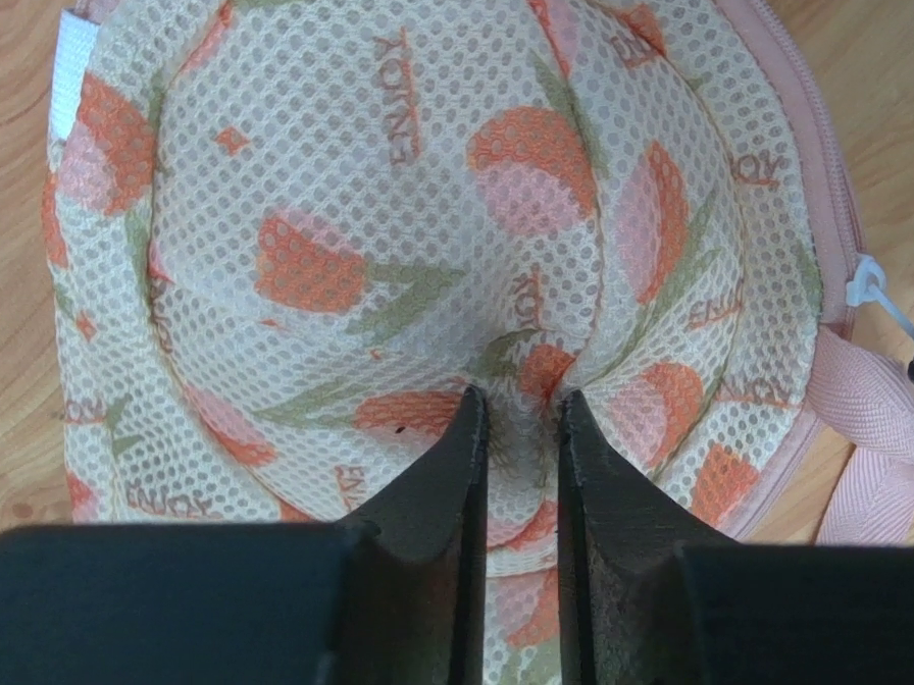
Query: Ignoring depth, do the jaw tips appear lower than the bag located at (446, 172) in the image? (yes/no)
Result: yes
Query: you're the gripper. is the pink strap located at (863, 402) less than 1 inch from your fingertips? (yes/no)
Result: no
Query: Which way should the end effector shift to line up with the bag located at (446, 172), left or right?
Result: left
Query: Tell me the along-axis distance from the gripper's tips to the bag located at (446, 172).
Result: roughly 0.8 inches
